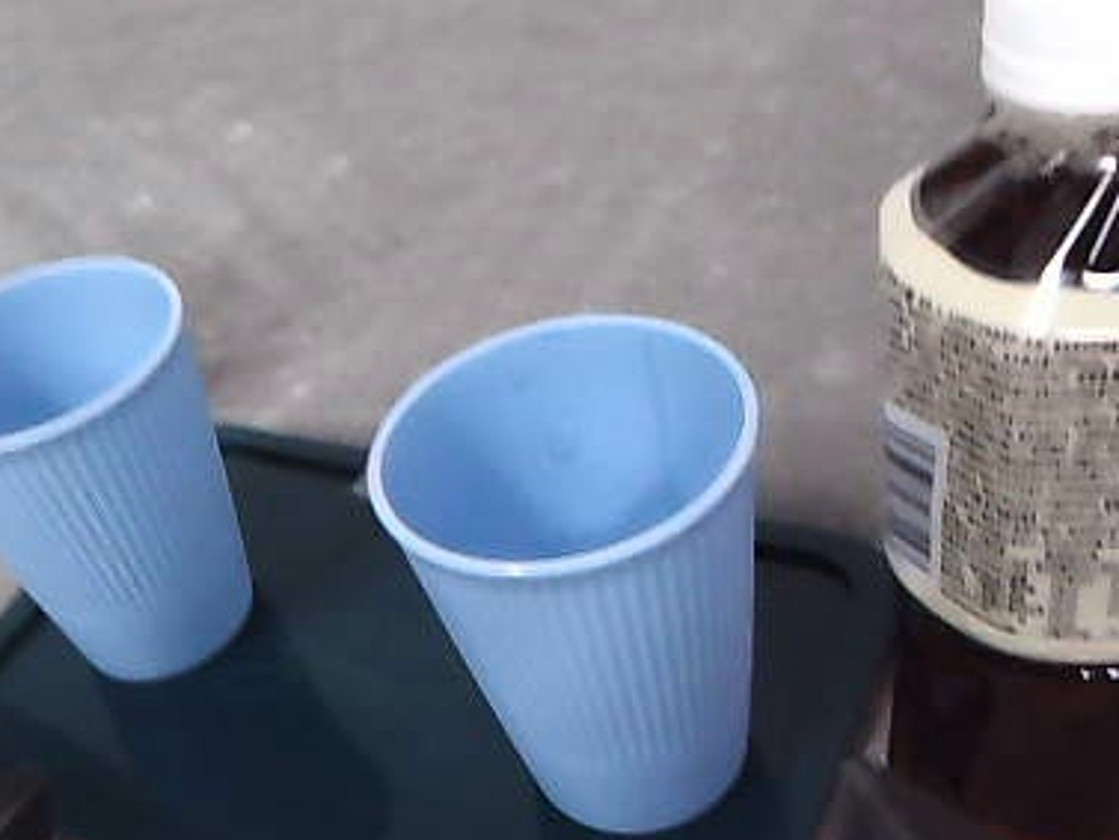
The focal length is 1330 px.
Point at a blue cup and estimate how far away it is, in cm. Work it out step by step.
Position in the image: (559, 479)
Endpoints: (552, 803), (567, 319)
Size in pixels = sqrt((567 - 552)^2 + (803 - 319)^2) = 484 px
Real size: about 11.8 cm
Depth = focal length * real size / size in pixels = 1330 * 11.8 / 484 = 32.4 cm
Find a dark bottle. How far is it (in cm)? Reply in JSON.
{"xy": [1108, 268], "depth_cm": 18.4}
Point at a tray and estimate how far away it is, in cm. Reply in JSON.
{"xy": [322, 782], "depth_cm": 36.3}
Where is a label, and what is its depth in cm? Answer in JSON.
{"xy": [1087, 440], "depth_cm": 19.5}
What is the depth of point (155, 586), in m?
0.375
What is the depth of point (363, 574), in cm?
41.9
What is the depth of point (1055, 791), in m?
0.253
